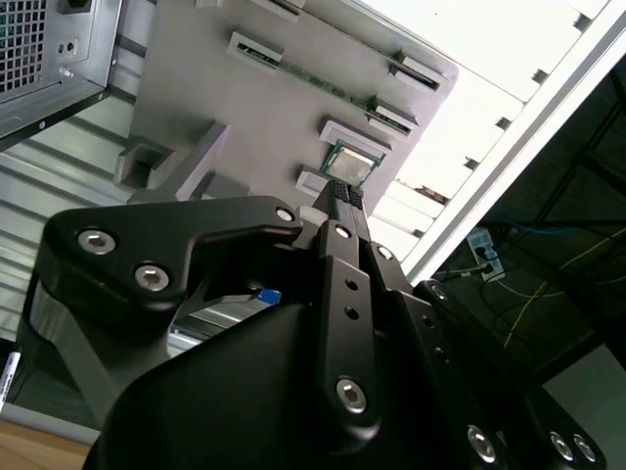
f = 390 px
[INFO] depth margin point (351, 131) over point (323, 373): 23cm
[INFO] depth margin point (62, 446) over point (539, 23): 63cm
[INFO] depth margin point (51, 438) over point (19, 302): 46cm
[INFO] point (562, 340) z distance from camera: 154cm
